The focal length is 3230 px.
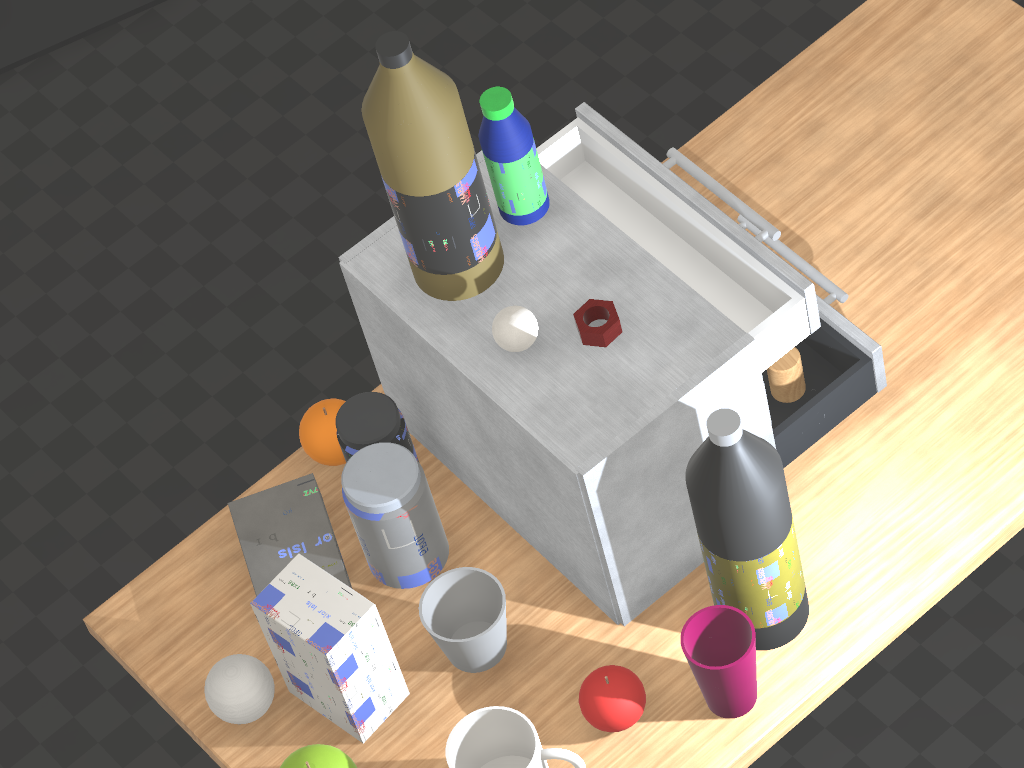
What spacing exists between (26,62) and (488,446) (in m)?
2.00

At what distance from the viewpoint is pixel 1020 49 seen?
3.43 metres

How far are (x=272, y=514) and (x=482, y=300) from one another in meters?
0.34

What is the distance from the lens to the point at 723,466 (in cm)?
284.7

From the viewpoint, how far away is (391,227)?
310.2 cm

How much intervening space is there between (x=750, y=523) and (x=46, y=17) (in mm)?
2309

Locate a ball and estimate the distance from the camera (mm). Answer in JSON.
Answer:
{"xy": [515, 328], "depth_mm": 2955}

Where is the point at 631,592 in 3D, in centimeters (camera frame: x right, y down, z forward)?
(11.3, 19.8, 306.5)

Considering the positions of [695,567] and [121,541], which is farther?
[121,541]

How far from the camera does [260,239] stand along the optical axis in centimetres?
456.7

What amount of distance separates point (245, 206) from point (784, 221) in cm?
142.3

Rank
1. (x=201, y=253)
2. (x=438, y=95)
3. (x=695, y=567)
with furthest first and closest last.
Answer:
(x=201, y=253) > (x=695, y=567) > (x=438, y=95)

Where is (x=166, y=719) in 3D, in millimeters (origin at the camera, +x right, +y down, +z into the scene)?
(-440, 427, 4117)

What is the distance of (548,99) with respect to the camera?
462.9 cm

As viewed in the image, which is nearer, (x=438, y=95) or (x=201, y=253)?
(x=438, y=95)

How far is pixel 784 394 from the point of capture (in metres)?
3.19

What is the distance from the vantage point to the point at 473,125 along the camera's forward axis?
15.172 ft

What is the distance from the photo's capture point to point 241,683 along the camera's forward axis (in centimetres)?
305.5

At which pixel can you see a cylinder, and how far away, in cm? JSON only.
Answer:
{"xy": [787, 377], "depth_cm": 316.2}
